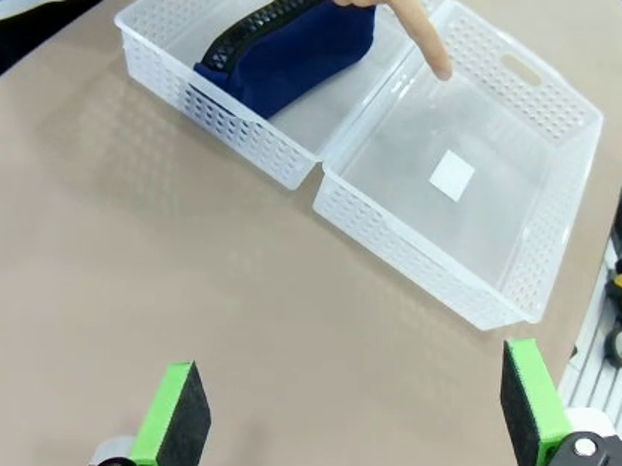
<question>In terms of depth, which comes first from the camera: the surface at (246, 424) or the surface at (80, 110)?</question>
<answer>The surface at (246, 424).</answer>
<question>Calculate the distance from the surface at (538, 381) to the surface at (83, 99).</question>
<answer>About 0.456 meters.</answer>
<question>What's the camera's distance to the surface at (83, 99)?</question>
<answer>About 0.456 meters.</answer>
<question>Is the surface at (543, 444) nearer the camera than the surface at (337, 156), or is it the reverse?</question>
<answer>The surface at (543, 444).</answer>
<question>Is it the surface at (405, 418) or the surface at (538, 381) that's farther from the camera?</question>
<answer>The surface at (405, 418).</answer>
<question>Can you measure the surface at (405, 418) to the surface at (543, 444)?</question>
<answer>About 0.345 meters.</answer>
